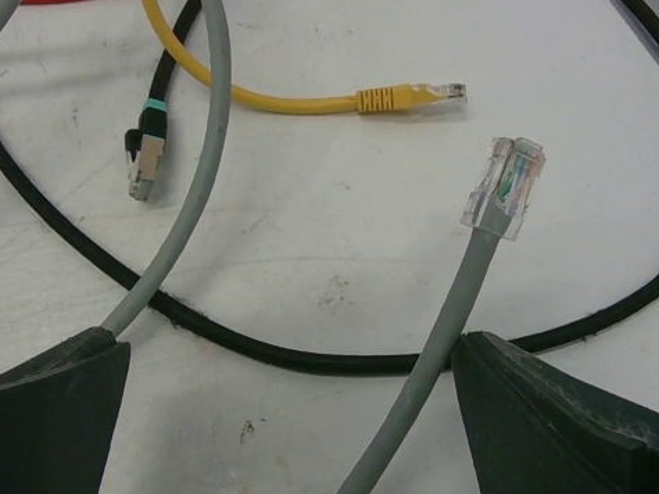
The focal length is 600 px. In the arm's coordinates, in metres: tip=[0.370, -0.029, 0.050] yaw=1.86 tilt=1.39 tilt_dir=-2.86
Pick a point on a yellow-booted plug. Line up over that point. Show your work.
Yellow-booted plug: at (405, 96)
Going straight down, the gripper lands at: (283, 401)
Gap right in the image ≈ 0.046 m
Gap up in the image ≈ 0.121 m
Image right, in the arm's axes = (cos(yaw), sin(yaw)) = (cos(1.86), sin(1.86)) = (-0.285, 0.958)
Image up, in the arm's axes = (-sin(yaw), cos(yaw)) = (-0.958, -0.285)
Move = gap right × image right + gap up × image up = 0.046 × (-0.285, 0.958) + 0.121 × (-0.958, -0.285) = (-0.129, 0.010) m
Target = tip + move = (0.370, -0.029) + (-0.129, 0.010) = (0.241, -0.019) m
Distance to move = √((-0.129)² + 0.010²) = 0.129 m
Already lined up (within 0.02 m)? 0.129 ≥ 0.02, so no
